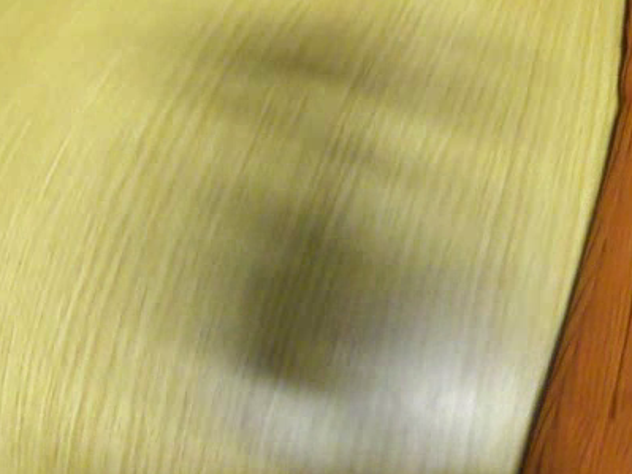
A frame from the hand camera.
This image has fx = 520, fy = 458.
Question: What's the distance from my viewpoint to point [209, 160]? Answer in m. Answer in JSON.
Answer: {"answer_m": 0.155}

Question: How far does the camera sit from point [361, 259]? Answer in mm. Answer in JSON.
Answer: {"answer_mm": 148}

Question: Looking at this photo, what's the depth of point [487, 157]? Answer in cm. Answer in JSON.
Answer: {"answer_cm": 15.5}

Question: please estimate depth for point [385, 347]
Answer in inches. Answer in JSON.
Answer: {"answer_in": 5.6}

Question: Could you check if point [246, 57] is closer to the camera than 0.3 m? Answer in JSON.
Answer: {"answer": true}

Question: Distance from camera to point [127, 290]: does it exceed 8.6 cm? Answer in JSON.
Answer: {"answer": true}

